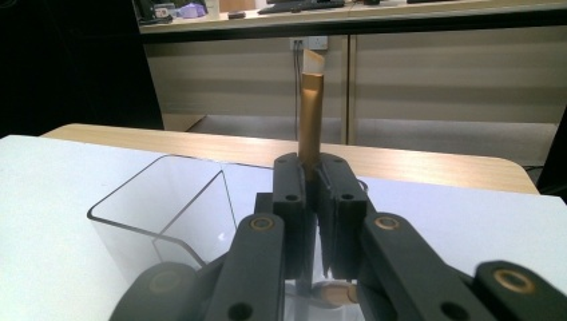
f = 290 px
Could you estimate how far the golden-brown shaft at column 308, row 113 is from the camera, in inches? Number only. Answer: 3.9
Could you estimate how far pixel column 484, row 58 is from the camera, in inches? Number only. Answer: 45.7
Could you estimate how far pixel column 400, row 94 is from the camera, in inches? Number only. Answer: 52.6
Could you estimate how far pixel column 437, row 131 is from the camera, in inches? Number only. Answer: 66.5
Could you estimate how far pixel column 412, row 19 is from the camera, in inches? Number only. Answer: 32.8
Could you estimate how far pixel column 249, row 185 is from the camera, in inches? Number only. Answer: 6.8
